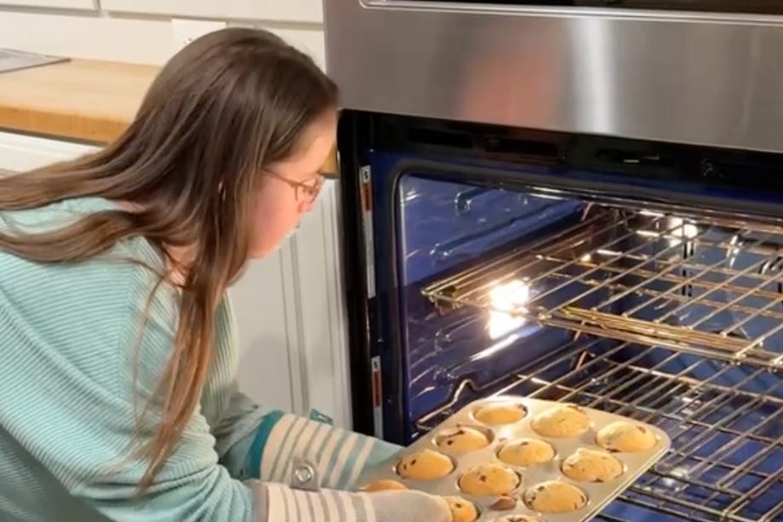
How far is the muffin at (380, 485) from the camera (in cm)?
110.2
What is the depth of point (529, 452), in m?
1.151
